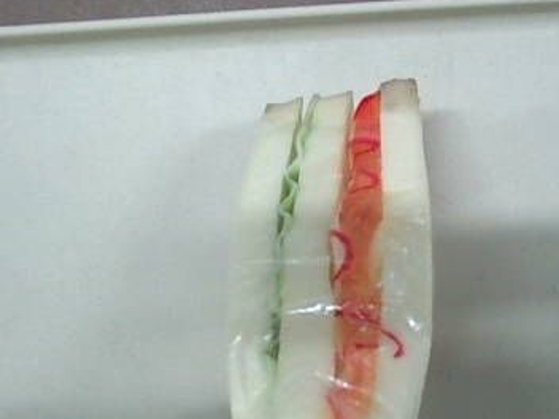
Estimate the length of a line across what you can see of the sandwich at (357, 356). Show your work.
True span: about 4.5 cm
Edges: (227, 356), (429, 356)
Span in the image = 429 - 227 = 202 px
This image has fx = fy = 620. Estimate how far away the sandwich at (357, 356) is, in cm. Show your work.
Distance from the camera = focal length * true span / span in the image = 620 * 4.5 / 202 = 13.8 cm
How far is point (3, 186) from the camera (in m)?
0.23
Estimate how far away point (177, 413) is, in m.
0.24
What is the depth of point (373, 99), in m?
0.17
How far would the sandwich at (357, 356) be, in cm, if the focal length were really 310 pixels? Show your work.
Distance from the camera = focal length * true span / span in the image = 310 * 4.5 / 202 = 6.9 cm
